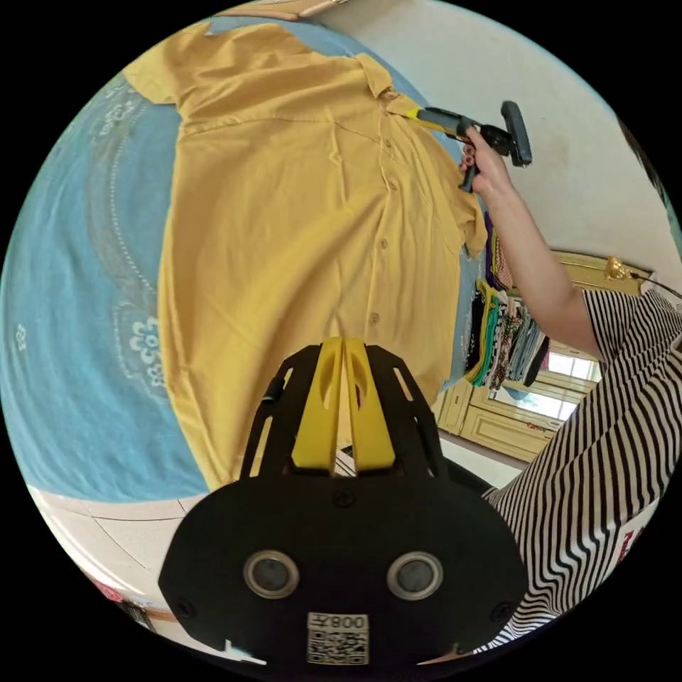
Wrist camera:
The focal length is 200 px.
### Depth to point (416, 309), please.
It's about 34.7 cm away.

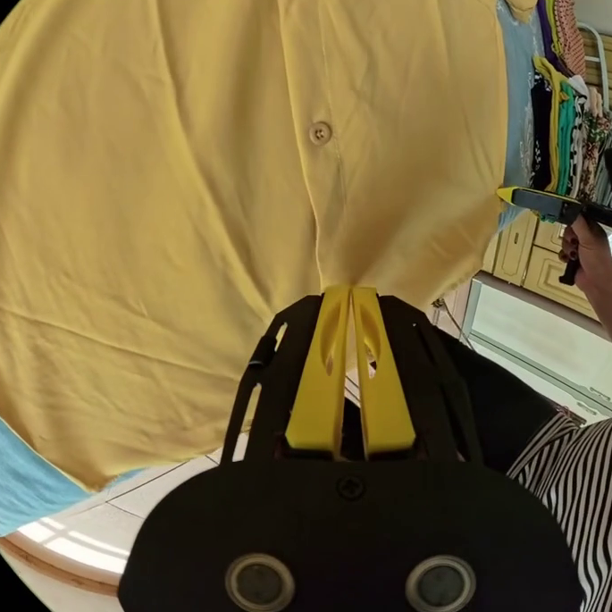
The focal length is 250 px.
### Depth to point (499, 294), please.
It's about 144.7 cm away.

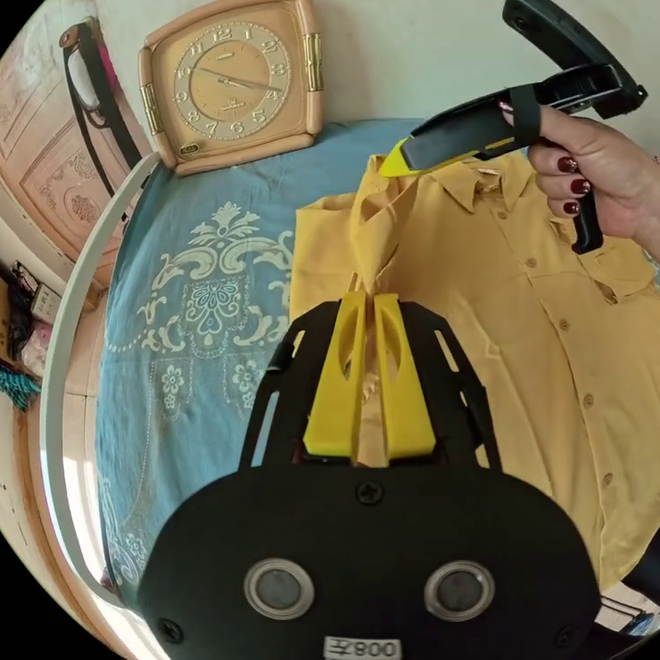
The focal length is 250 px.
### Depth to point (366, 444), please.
It's about 21.3 cm away.

